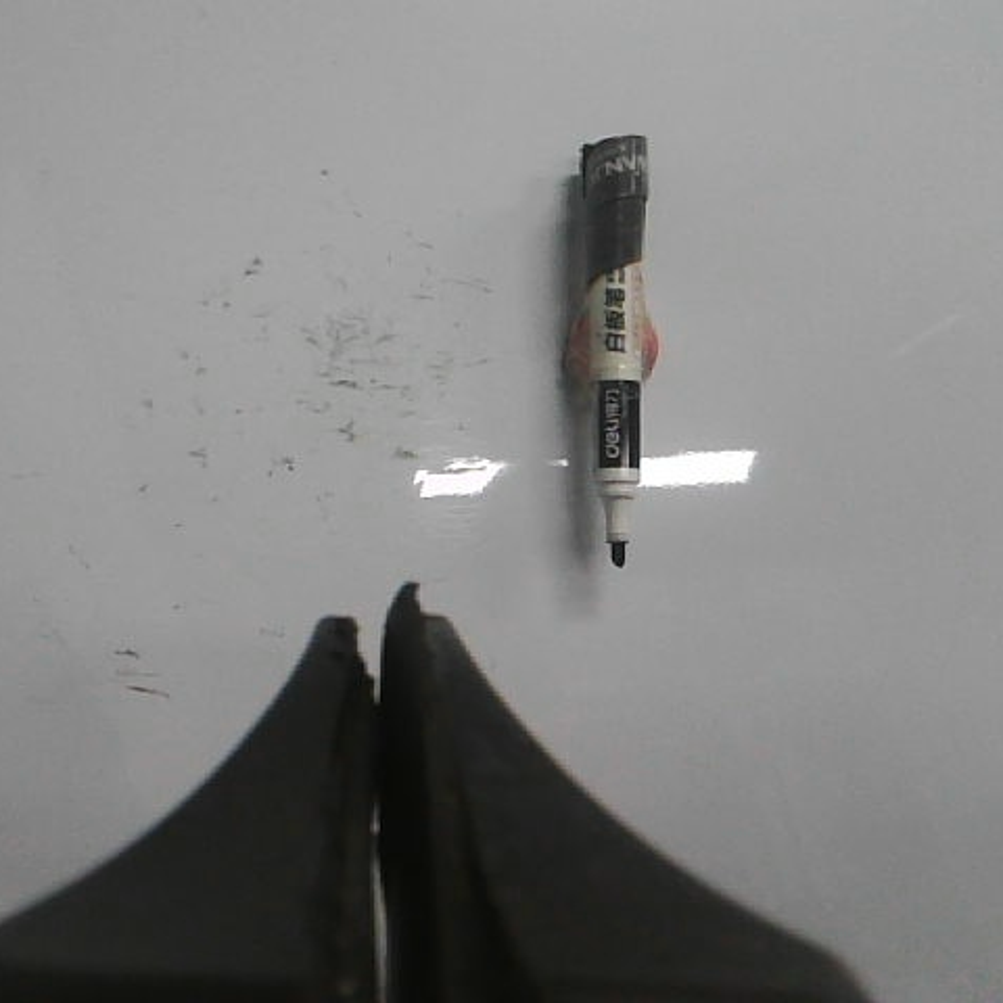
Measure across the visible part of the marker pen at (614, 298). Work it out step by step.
Real span ≈ 13.5 cm
Edges: (614, 138), (614, 561)
Span in the image = 561 - 138 = 423 px
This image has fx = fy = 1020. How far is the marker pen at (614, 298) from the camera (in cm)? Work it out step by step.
Distance = focal length × real span / span in the image = 1020 × 13.5 / 423 = 32.6 cm
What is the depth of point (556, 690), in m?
0.338
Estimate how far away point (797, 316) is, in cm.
35.1
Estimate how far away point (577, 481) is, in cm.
34.4
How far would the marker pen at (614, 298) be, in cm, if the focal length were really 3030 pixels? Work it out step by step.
Distance = focal length × real span / span in the image = 3030 × 13.5 / 423 = 96.7 cm
